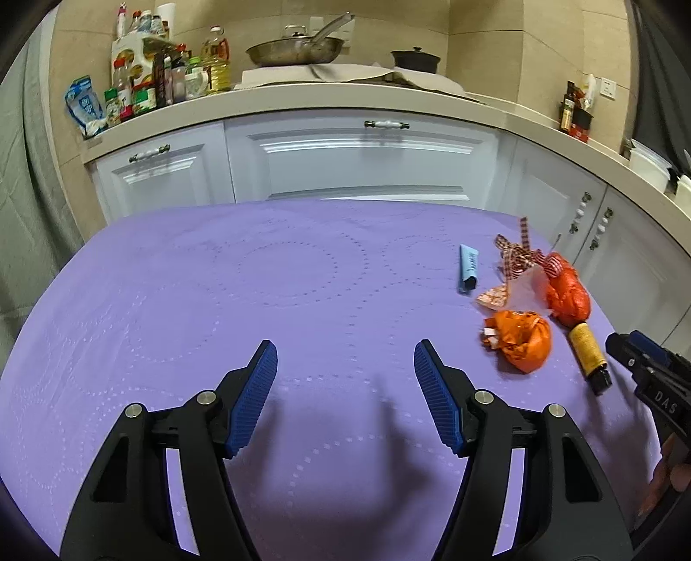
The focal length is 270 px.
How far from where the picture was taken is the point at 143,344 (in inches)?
6.97

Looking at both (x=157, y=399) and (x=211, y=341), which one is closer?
(x=157, y=399)

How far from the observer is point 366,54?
856 millimetres

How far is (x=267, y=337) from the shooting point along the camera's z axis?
197 millimetres

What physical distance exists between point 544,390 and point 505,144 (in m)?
0.815

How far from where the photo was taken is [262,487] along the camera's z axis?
112 millimetres

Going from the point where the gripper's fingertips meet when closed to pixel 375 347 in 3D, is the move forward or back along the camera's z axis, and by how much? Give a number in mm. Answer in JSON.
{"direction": "forward", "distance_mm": 63}

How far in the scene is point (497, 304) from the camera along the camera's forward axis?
212 millimetres

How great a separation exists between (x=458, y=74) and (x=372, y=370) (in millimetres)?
1325

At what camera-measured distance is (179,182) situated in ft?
1.779

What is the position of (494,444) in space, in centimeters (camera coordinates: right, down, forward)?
(3.9, 4.4, 5.3)

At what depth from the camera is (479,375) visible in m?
0.172

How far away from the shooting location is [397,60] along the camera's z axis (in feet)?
2.321

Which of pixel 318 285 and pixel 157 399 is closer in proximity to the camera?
pixel 157 399

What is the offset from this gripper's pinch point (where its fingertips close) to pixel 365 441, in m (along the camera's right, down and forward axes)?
(0.012, 0.063, 0.009)

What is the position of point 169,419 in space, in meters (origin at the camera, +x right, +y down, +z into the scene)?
(-0.059, 0.046, 0.065)

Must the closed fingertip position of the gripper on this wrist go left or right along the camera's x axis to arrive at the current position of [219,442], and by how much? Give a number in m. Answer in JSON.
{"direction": "left", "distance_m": 0.035}

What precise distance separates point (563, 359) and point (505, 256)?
134 mm

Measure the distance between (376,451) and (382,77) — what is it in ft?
2.483

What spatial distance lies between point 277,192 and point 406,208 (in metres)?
0.415

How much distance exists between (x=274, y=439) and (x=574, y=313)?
26.7cm

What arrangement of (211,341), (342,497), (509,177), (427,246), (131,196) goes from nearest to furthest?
(342,497) → (211,341) → (427,246) → (131,196) → (509,177)

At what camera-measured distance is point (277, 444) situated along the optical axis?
0.135 m

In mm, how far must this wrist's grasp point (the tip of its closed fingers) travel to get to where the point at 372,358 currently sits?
62

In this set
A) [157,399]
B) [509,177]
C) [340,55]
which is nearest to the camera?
[157,399]

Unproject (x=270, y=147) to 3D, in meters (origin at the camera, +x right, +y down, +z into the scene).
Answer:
(-0.186, -0.319, 0.575)

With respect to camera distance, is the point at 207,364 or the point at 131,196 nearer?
the point at 207,364
